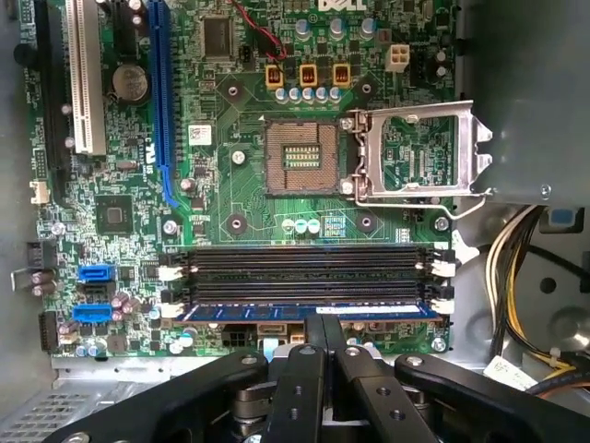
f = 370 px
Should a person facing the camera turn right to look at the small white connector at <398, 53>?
No
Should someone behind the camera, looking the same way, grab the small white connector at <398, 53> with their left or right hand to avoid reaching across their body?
Right
